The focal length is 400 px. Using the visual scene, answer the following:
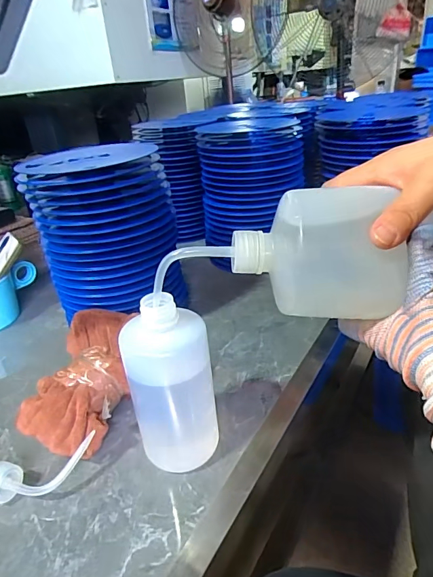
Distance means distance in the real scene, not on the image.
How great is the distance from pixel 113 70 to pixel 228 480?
8.736 feet

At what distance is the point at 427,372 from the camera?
234mm

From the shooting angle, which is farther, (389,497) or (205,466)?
(389,497)

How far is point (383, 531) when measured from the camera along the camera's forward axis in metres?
0.742

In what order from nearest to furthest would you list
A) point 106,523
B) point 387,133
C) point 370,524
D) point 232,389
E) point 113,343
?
point 106,523 < point 113,343 < point 232,389 < point 370,524 < point 387,133

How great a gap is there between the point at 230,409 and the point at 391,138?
2.042 m

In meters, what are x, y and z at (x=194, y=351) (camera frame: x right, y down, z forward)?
(-0.017, 0.050, 0.317)

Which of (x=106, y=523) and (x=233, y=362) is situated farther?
(x=233, y=362)

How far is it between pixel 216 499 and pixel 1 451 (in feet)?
0.743

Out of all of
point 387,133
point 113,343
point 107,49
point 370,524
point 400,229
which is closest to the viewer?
point 400,229

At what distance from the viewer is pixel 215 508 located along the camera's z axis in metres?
0.329

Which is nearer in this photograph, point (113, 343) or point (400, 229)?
point (400, 229)

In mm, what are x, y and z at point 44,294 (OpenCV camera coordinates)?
(-311, 12, 726)

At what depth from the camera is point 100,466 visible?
0.377m

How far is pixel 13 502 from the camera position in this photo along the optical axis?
35.0 cm

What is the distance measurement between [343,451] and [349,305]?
0.678 m

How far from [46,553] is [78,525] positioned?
0.028 m

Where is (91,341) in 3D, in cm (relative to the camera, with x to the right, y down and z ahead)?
(-13.0, 5.5, 41.8)

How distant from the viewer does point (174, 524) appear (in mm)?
321

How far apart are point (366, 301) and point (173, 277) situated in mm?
340

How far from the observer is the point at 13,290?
65.9cm

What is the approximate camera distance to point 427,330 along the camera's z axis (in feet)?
0.778

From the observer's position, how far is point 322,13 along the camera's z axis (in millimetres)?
1865
